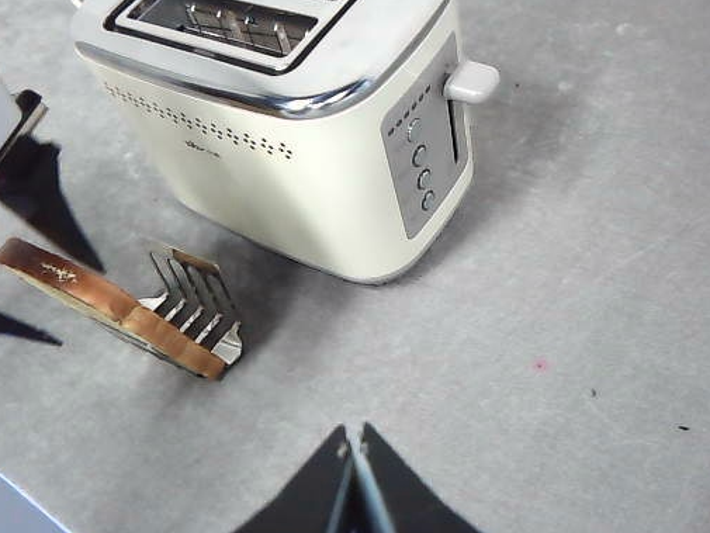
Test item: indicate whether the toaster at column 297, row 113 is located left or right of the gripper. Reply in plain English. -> The side of the gripper that the toaster at column 297, row 113 is on is the left.
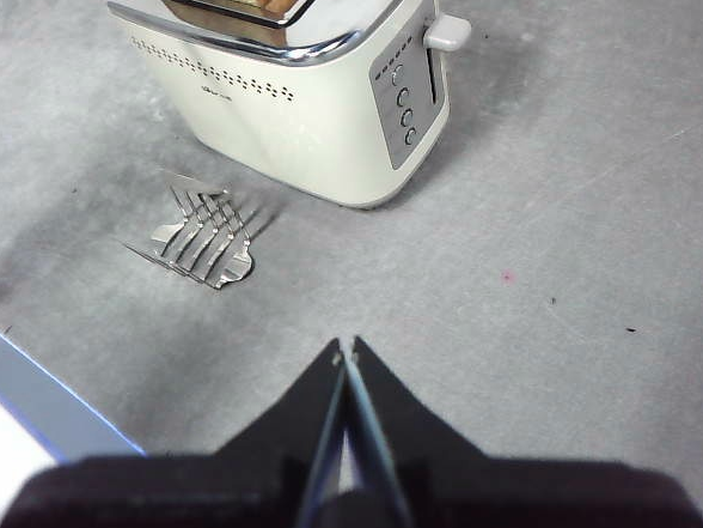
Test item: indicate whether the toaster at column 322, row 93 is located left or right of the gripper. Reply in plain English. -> The side of the gripper that the toaster at column 322, row 93 is on is the left.
